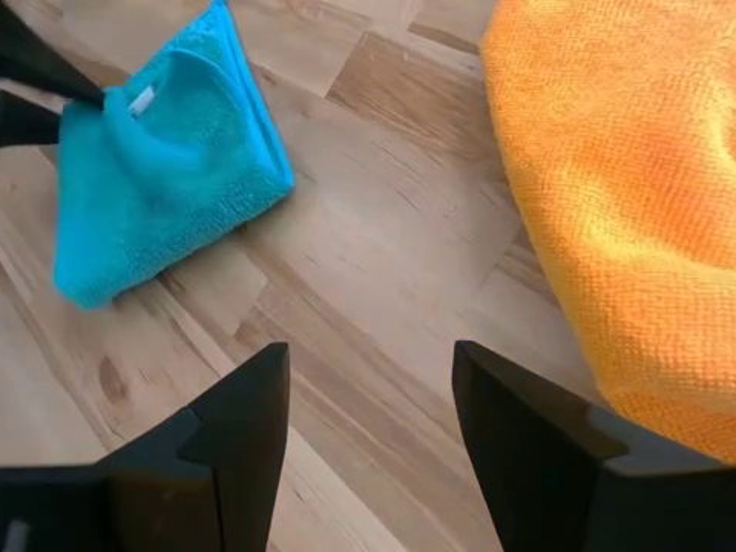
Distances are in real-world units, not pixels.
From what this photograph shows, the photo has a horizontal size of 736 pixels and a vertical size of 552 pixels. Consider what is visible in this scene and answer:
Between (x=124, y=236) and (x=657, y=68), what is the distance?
239mm

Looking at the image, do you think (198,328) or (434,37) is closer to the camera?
(434,37)

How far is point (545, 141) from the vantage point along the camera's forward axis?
0.168m

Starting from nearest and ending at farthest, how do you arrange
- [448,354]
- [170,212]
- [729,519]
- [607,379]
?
[729,519] → [607,379] → [448,354] → [170,212]

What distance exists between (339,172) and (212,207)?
0.206ft

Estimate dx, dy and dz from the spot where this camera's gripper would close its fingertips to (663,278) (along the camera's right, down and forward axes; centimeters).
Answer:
(7.9, -1.8, 3.4)

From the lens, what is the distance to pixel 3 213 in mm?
373

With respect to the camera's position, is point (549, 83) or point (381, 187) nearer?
point (549, 83)

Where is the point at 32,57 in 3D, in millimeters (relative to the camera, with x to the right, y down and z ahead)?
(-196, -128, 274)

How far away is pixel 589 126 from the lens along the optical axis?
161 mm

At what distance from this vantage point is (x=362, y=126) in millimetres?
233

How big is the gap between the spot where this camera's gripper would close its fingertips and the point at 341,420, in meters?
0.109

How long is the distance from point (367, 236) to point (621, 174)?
10.2cm

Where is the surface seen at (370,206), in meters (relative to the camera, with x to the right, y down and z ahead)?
(0.001, -0.031, 0.223)

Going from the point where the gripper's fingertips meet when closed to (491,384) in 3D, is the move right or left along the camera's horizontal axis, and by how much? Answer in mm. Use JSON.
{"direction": "right", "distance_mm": 19}

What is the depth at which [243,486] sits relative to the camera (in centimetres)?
6.8

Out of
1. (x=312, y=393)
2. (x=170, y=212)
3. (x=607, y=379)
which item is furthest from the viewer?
(x=170, y=212)

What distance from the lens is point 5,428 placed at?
1.041 feet

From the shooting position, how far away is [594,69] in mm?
166

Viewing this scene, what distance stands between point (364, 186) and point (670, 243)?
12.1 cm

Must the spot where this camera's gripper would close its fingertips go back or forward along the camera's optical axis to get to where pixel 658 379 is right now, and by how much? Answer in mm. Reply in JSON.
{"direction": "forward", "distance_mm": 32}

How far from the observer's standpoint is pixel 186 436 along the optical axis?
0.063 meters

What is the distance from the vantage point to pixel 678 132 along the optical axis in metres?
0.149

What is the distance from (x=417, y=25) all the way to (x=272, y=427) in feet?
0.677

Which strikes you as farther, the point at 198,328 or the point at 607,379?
the point at 198,328

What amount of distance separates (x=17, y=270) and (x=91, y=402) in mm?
140

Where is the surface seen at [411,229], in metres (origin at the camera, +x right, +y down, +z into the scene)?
(0.018, -0.020, 0.212)
